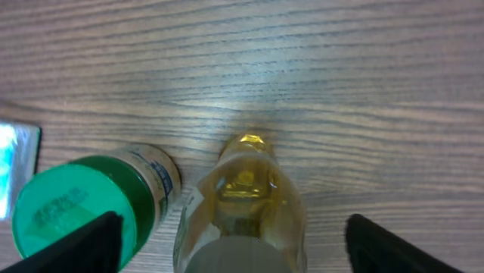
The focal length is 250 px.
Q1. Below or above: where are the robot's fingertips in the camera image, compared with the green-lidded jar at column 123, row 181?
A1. below

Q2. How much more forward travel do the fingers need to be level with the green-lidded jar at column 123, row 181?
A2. 0.034 metres

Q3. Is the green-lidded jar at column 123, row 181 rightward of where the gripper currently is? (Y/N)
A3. N

